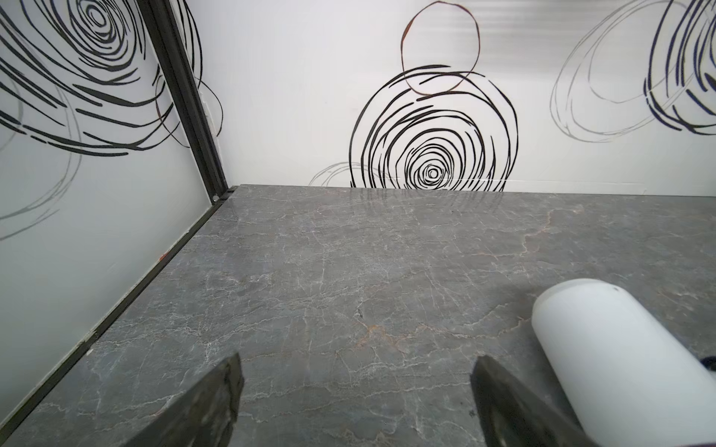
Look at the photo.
| farther object (the point at (190, 376) | the point at (291, 431)) | the point at (190, 376) |
| more distant of the point at (184, 418) / the point at (113, 149) | the point at (113, 149) |
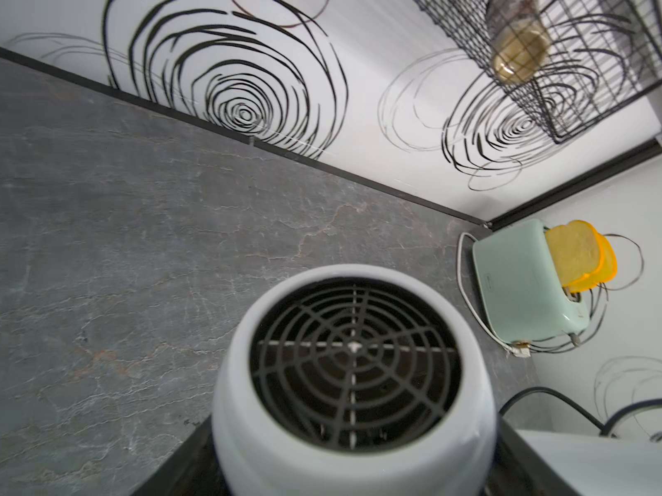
| farther object (the point at (389, 328) | the point at (359, 159)) | the point at (359, 159) |
| more distant of the point at (164, 240) / the point at (413, 194) | the point at (413, 194) |
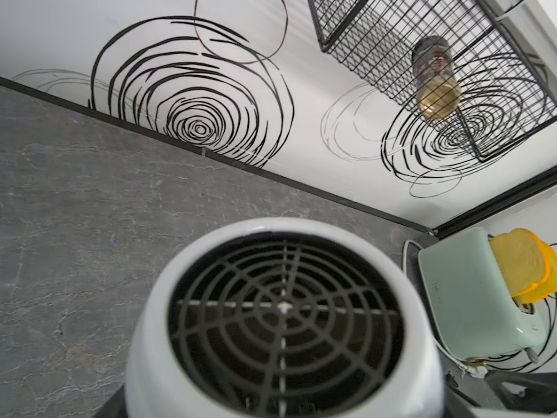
| farther object (the point at (212, 95) | the point at (38, 255)) | the point at (212, 95) |
| more distant of the point at (3, 298) / the point at (100, 254) | the point at (100, 254) |
